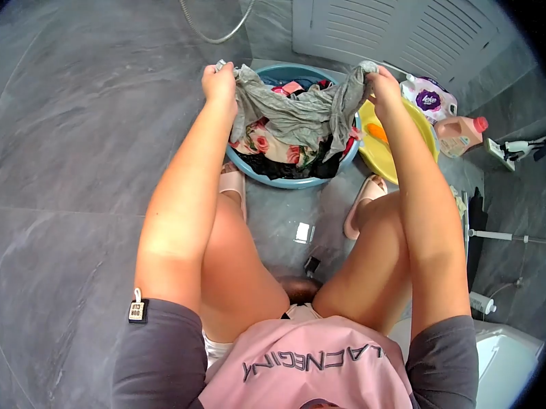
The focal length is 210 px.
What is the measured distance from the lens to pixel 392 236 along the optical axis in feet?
0.960

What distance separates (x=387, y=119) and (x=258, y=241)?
644 millimetres

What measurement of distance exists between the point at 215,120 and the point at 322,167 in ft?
1.280

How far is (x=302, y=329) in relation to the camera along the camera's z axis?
0.271 m

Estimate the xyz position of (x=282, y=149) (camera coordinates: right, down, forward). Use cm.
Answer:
(2.8, -15.2, 57.1)

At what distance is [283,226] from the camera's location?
2.614 feet

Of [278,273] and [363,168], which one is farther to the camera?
[363,168]

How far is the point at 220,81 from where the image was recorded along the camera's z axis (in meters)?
0.285

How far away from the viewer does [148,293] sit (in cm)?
18.3

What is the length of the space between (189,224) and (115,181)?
18.9cm

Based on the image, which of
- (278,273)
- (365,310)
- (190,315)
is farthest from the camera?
(278,273)

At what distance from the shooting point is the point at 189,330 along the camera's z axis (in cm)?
18.5

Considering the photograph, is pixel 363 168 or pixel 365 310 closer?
pixel 365 310

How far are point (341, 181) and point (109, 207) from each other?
0.754m

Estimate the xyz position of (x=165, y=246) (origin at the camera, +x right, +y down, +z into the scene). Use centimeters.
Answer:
(-12.1, 4.7, 21.3)

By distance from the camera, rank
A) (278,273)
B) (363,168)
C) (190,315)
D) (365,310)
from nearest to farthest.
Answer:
(190,315) < (365,310) < (278,273) < (363,168)

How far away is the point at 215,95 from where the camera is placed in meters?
0.283

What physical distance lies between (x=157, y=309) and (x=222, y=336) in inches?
9.29

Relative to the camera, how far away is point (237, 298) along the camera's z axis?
1.095 ft

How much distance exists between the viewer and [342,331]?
25.0 cm

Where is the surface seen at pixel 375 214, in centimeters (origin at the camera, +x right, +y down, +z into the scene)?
(19.7, 1.7, 36.8)

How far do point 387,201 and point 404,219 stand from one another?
0.301ft
